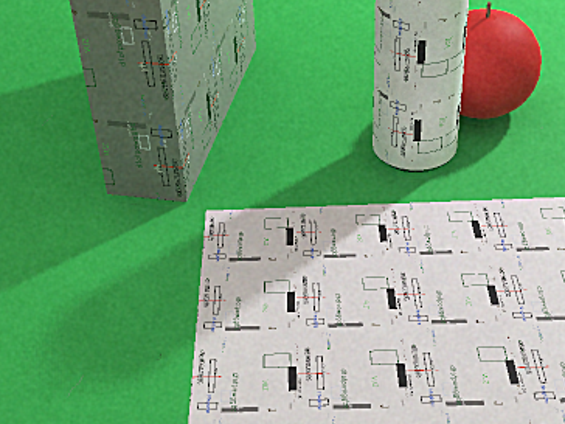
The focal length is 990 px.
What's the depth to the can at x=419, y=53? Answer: Close to 0.559 metres.
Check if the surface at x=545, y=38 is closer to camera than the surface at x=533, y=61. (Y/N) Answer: N.
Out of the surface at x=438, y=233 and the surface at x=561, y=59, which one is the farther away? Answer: Looks like the surface at x=561, y=59.
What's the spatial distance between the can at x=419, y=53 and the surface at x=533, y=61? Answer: The distance is about 0.103 metres.
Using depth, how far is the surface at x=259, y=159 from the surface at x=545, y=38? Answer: Roughly 0.253 metres in a straight line.
